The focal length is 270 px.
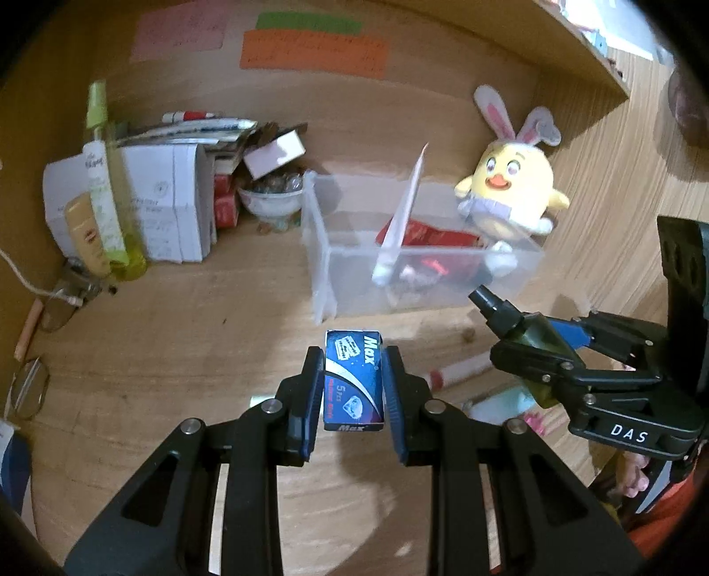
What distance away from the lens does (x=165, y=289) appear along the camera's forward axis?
0.234 meters

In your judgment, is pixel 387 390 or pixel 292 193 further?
pixel 292 193

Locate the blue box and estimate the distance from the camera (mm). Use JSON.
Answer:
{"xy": [353, 381], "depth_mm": 119}

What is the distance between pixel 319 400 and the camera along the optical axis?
9.6cm

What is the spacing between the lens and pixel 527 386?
0.132 meters

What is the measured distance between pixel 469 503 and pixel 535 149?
0.489 meters

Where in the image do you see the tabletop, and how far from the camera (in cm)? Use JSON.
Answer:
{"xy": [177, 345], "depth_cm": 19.1}

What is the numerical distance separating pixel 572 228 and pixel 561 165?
0.387 feet

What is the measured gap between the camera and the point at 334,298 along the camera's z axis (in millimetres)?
226

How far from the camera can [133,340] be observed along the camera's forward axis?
7.13 inches

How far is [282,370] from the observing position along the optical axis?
0.643ft

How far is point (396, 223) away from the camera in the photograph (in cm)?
23.5

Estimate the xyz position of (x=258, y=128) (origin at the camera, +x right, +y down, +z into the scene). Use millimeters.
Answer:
(-134, -223, 319)

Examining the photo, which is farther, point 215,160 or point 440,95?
point 440,95

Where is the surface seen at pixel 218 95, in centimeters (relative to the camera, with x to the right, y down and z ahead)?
(-19.0, -26.8, 27.6)

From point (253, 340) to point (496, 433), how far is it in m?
0.192

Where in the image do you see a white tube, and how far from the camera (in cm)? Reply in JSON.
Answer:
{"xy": [461, 371], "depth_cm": 21.7}

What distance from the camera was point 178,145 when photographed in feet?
0.612

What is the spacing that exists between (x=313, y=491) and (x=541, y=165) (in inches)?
19.85

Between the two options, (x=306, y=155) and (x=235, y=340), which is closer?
(x=235, y=340)
